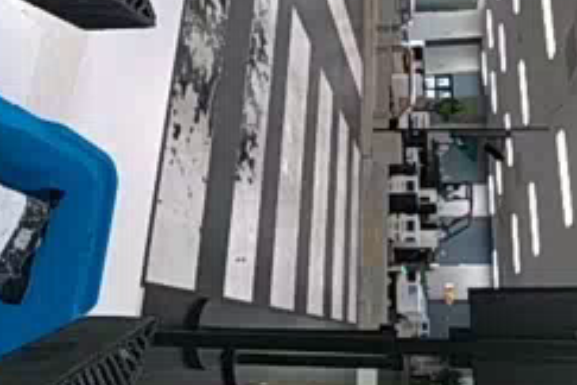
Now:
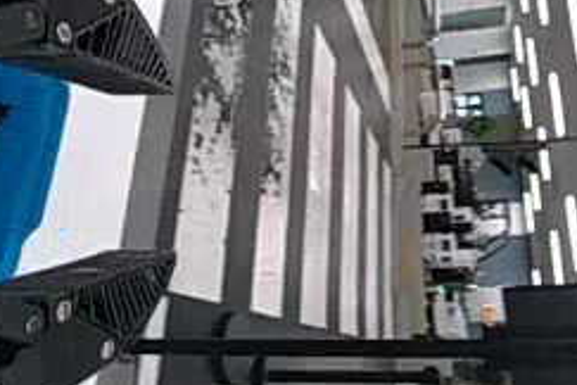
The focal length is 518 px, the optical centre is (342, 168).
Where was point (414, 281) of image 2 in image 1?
[378, 261]
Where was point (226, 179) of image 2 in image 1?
[202, 167]
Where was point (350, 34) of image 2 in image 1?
[325, 15]
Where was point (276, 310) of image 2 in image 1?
[247, 294]
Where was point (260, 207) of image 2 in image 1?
[234, 194]
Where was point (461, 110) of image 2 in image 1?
[430, 91]
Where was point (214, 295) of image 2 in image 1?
[189, 283]
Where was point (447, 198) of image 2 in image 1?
[413, 179]
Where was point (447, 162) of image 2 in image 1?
[415, 145]
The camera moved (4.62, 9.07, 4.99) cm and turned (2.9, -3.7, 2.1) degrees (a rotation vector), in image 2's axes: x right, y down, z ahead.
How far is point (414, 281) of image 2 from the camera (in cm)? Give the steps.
Same point in image 1: (378, 261)
Lens distortion: small
Without the rotation = (378, 261) rotated by (-2.9, 3.7, -2.1) degrees = (416, 287)
Parallax in y = 287 - 281 = 6 px, too small to triangulate
Depth by eye ≈ 737.4 cm
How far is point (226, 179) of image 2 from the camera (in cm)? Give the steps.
Same point in image 1: (202, 167)
Lens distortion: small
Without the rotation = (202, 167) rotated by (-2.9, 3.7, -2.1) degrees = (238, 198)
Parallax in y = 198 - 179 = 19 px
Pixels from centre = 198 - 168 = 30 px
Depth = (focal length · move down - pixels from centre · move ahead) / parallax = (518 · 9.07 - 30 · 4.99) / 19 = (4698.26 - 149.7) / 19 = 4548.56 / 19 = 239.4 cm
